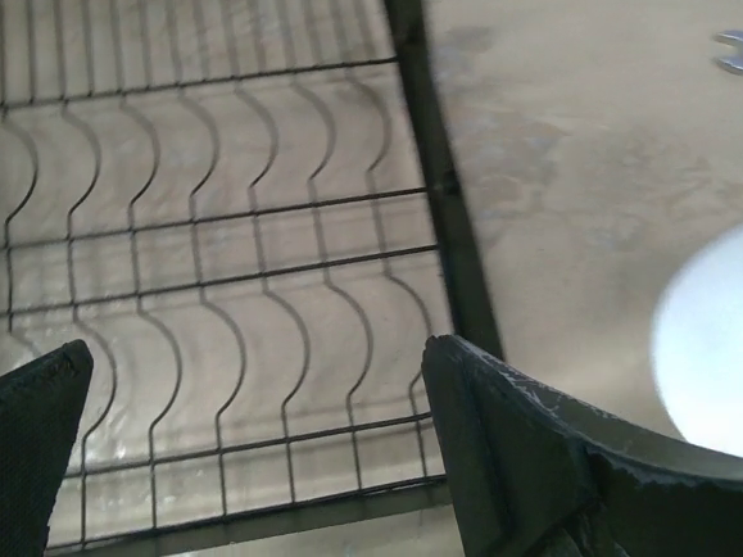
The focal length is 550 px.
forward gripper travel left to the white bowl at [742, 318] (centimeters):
3.4
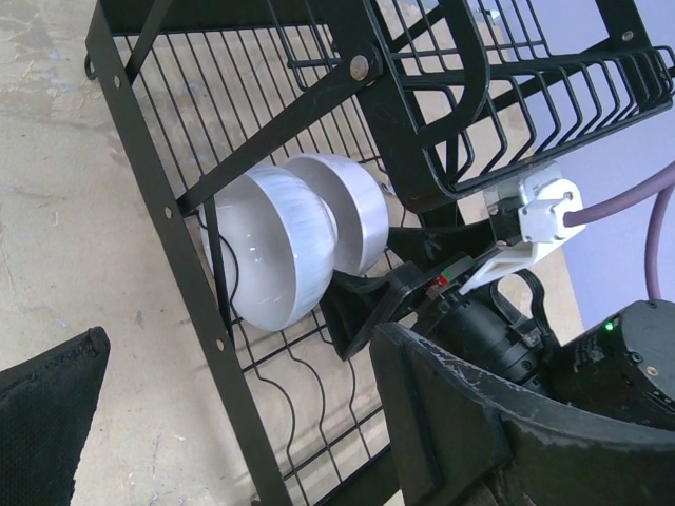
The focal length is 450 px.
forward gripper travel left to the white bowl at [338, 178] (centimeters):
17.3
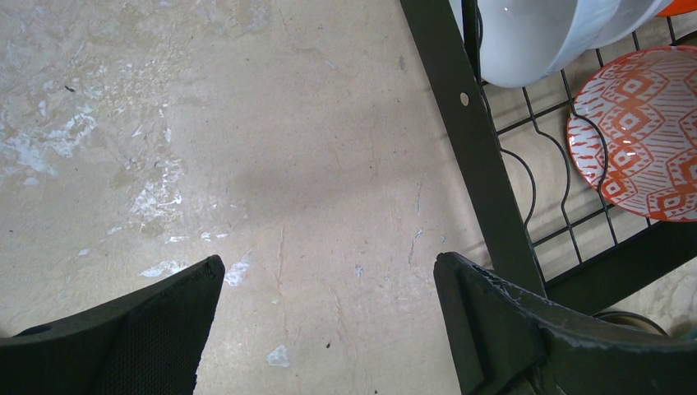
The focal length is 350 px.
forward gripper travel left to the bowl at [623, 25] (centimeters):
13.6
